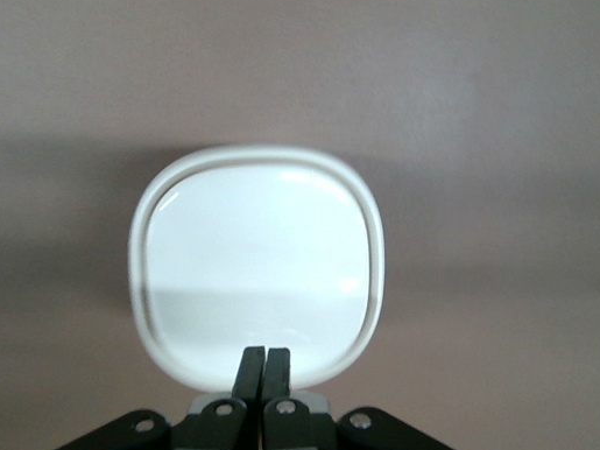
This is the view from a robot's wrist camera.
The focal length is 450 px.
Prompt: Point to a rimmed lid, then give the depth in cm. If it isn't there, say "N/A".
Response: (260, 259), 23.3 centimeters

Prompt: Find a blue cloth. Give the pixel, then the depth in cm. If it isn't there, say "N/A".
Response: N/A

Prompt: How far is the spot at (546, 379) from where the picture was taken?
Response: 42.6 centimeters

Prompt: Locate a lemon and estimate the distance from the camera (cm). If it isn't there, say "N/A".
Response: N/A

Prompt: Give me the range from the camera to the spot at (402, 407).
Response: 41.8 centimeters

